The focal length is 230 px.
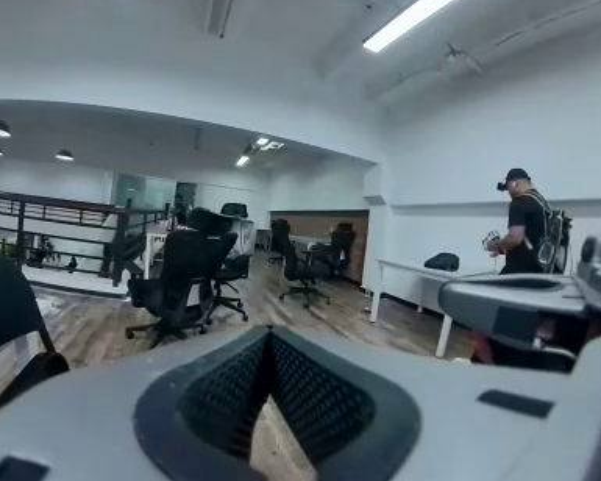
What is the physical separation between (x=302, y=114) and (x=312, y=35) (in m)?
1.121

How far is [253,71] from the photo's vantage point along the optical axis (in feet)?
8.881

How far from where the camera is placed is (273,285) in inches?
158.49

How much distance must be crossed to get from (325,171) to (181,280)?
186.25 inches

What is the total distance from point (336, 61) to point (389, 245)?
2.923 m

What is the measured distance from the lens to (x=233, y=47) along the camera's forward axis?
8.270 ft

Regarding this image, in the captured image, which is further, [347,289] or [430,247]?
[347,289]

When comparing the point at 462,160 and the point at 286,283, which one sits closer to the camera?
the point at 462,160

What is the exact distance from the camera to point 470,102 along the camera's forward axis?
99.10 inches

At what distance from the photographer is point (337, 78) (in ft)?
10.680

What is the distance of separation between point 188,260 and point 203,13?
10.060 ft

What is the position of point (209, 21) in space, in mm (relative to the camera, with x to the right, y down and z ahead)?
(-1067, -2769, 2078)

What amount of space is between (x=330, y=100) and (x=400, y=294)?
320.8 centimetres

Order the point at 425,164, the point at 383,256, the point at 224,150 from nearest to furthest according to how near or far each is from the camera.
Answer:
1. the point at 425,164
2. the point at 383,256
3. the point at 224,150

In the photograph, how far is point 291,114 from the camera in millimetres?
3016

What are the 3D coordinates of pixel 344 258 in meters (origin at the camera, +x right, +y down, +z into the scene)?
(0.819, 0.341, 4.475)

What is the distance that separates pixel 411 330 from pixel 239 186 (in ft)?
14.830

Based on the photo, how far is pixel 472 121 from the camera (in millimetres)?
2548

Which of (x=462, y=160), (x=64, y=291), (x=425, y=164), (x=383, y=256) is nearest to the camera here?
(x=64, y=291)

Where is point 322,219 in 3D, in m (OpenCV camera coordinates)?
(0.516, -0.487, 5.535)

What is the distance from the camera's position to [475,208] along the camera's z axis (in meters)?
2.684

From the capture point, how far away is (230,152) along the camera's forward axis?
531.1cm

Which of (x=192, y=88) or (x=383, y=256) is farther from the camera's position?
(x=383, y=256)
